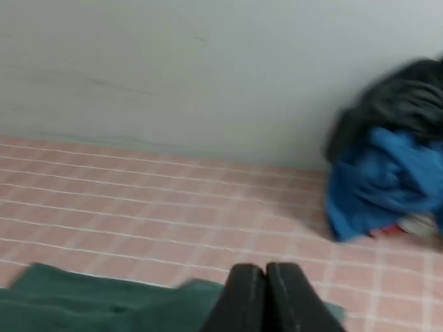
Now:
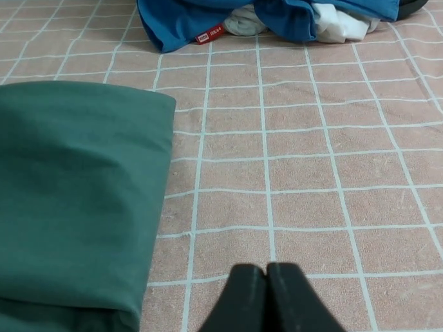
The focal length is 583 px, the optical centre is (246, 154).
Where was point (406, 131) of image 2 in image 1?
out of view
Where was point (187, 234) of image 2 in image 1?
out of view
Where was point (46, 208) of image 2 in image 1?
out of view
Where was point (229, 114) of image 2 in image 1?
[394, 330]
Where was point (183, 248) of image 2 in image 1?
out of view
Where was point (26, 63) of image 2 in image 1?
[219, 232]
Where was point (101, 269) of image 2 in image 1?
out of view
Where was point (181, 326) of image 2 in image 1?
out of view
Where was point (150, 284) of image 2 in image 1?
out of view
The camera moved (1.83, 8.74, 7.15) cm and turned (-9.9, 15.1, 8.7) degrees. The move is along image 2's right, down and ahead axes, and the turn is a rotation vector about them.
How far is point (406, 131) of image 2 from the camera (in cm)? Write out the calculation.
In image 1: out of view, so can't triangulate
Depth by eye ≈ 45.8 cm
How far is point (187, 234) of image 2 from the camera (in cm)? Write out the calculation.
In image 1: out of view, so can't triangulate
Depth by eye ≈ 36.9 cm
